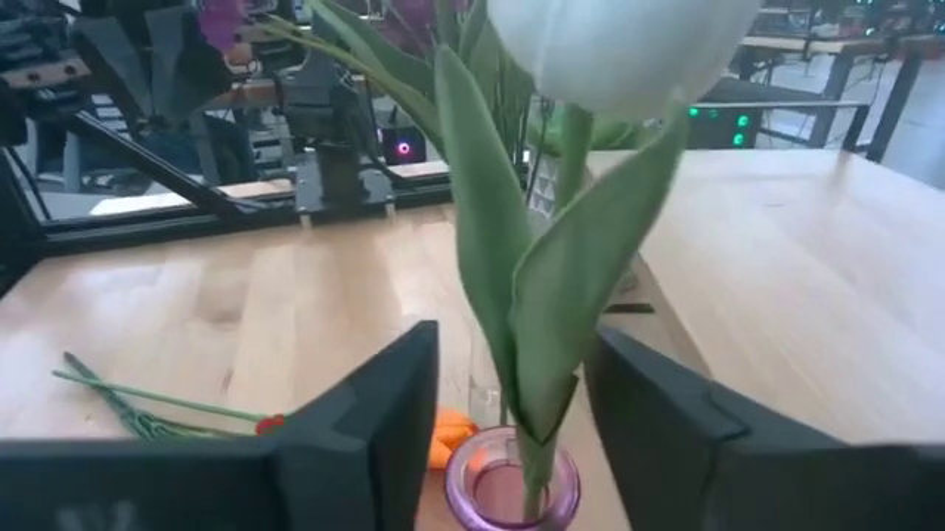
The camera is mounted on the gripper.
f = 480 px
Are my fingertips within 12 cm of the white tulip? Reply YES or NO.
YES
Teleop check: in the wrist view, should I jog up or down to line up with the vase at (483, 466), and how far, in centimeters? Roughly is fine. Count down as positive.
4
